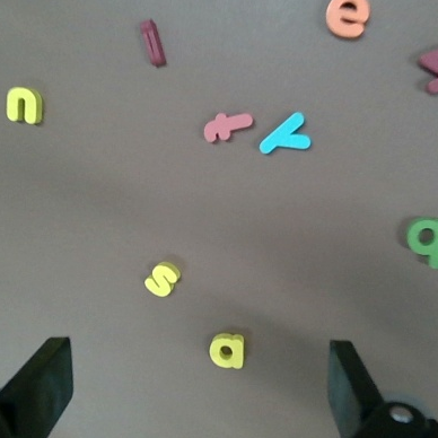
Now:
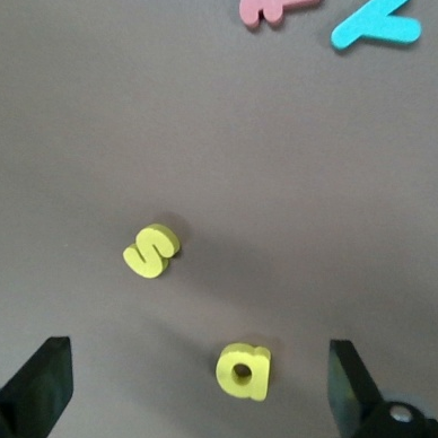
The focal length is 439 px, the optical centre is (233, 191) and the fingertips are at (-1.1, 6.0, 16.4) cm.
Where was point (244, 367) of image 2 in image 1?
[227, 348]
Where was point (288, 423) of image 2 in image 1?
[259, 382]
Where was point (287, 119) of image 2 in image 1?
[238, 193]
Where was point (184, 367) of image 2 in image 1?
[189, 350]
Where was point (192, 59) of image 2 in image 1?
[177, 161]
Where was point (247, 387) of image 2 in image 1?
[230, 361]
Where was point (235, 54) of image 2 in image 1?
[203, 157]
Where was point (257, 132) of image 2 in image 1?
[222, 202]
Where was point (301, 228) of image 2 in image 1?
[255, 258]
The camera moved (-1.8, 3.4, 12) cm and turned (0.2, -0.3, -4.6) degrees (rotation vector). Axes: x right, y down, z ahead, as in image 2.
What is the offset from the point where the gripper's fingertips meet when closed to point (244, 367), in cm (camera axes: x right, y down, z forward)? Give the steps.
In image 1: (227, 348)
Lens distortion: small
Corrected for the turn = (227, 348) rotated by (-0.2, 0.3, 4.6) degrees = (217, 349)
Parallax in x = 217 - 244 = -27 px
Pixels from centre = 217 - 233 = -16 px
Depth = (focal length · move right - pixels from centre · move ahead) / parallax = (439 · (-1.8) - (-16) · 12) / (-27) = (-790.2 - (-192)) / (-27) = -598.2 / (-27) = 22.2 cm
Right of the camera = (x - centre x) · depth / focal length = (244 - 233) · 22.2 / 439 = 0.6 cm
Down from the camera = (y - centre y) · depth / focal length = (367 - 191) · 22.2 / 439 = 8.9 cm
From the fingertips = (right, down, depth) - fingertips = (0.6, 8.9, 22.2) - (-1.1, 6.0, 16.4) = (1.7, 2.9, 5.8) cm
Between the fingers? no
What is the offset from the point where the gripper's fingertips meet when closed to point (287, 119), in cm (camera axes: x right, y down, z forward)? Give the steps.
In image 1: (238, 193)
Lens distortion: small
Corrected for the turn = (238, 193) rotated by (-0.2, 0.3, 4.6) degrees = (240, 195)
Parallax in y = 195 - 119 = 76 px
Pixels from centre = 195 - 191 = 4 px
Depth = (focal length · move down - pixels from centre · move ahead) / parallax = (439 · 3.4 - 4 · 12) / 76 = (1492.6 - 48) / 76 = 1444.6 / 76 = 19.0 cm
Right of the camera = (x - centre x) · depth / focal length = (287 - 233) · 19.0 / 439 = 2.3 cm
Down from the camera = (y - centre y) · depth / focal length = (119 - 191) · 19.0 / 439 = -3.1 cm
From the fingertips = (right, down, depth) - fingertips = (2.3, -3.1, 19.0) - (-1.1, 6.0, 16.4) = (3.4, -9.1, 2.6) cm
Between the fingers? no
